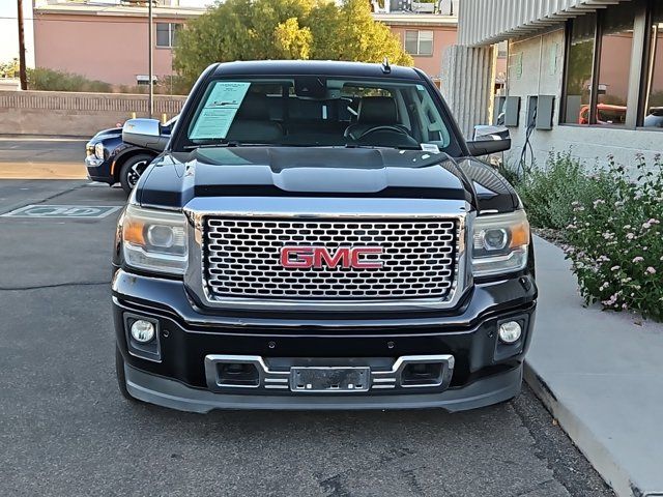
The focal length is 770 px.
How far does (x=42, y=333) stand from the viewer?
18.0 feet

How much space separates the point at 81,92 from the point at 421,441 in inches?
1424

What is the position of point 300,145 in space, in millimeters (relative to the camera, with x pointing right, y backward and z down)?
(-182, -4609, -615)

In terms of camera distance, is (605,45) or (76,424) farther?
(605,45)

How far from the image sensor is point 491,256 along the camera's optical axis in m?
3.57

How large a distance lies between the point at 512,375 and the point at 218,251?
4.96 ft

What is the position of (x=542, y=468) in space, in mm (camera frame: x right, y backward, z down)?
(967, -3543, 1010)

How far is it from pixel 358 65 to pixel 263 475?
9.77 ft

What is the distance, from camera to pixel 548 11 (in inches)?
399

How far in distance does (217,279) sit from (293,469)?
0.94m

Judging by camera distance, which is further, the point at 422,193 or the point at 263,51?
the point at 263,51

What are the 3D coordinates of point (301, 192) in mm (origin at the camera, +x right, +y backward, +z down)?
(-128, -3336, -244)

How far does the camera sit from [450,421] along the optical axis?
13.2 feet

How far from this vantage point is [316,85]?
504 cm

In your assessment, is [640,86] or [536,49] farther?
[536,49]

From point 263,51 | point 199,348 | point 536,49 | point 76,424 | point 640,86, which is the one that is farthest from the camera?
point 263,51

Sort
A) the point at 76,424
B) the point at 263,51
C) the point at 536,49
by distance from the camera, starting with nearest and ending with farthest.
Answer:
the point at 76,424
the point at 536,49
the point at 263,51

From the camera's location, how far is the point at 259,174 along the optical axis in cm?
355

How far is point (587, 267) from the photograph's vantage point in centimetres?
580

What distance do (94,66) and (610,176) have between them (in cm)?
4359

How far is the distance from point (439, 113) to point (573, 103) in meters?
6.74

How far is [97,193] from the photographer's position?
14078mm

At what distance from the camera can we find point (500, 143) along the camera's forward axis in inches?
205
